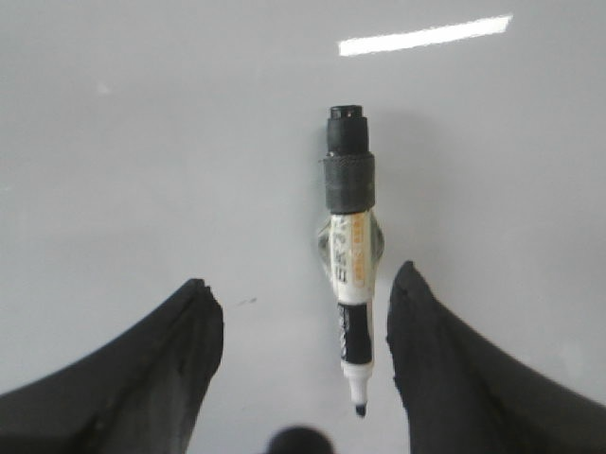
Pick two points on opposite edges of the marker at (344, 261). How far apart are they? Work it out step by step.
Real size ≈ 2.4 cm
Edges: (323, 261), (377, 261)
Size in the image = 377 - 323 = 54 px
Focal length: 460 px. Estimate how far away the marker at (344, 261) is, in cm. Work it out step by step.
Distance = focal length · real size / size in the image = 460 · 2.4 / 54 = 20.4 cm
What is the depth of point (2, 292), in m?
0.224
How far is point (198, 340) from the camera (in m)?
0.106
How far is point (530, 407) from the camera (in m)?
0.065
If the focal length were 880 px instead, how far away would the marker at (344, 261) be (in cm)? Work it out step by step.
Distance = focal length · real size / size in the image = 880 · 2.4 / 54 = 39.1 cm
